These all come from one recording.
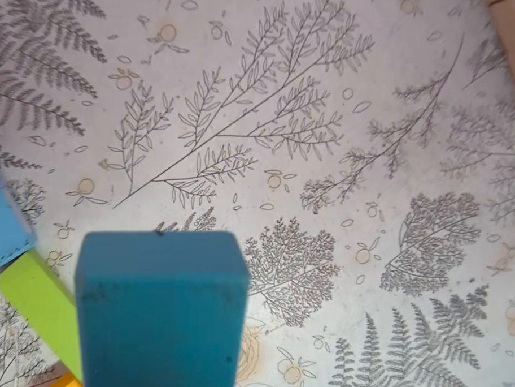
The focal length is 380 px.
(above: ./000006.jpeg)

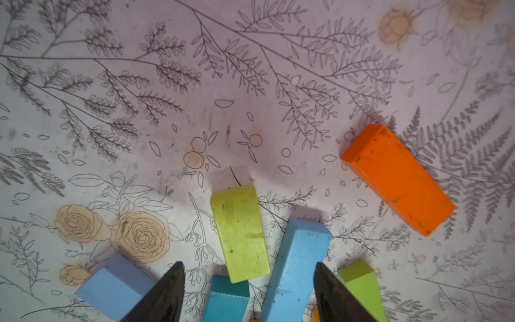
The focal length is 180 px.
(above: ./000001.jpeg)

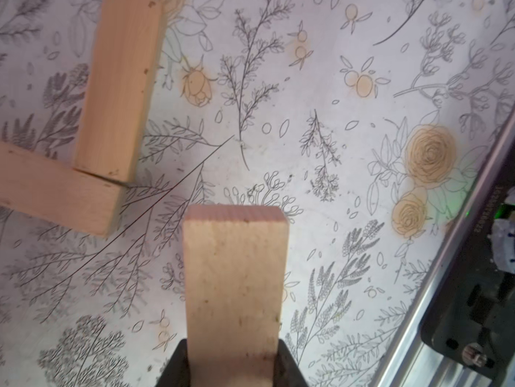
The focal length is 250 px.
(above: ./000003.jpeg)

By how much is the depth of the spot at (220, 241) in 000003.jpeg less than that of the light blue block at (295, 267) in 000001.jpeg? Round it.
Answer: 6 cm
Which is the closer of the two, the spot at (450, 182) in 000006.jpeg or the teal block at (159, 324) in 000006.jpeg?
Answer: The teal block at (159, 324) in 000006.jpeg
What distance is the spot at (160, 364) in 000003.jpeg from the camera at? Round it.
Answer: 15 cm
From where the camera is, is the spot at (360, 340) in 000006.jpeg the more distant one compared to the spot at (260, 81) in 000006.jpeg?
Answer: Yes
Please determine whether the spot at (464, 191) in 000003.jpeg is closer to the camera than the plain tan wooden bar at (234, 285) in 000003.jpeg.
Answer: No
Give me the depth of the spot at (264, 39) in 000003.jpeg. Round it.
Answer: 15 cm
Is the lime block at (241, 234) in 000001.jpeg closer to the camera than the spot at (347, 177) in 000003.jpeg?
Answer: Yes
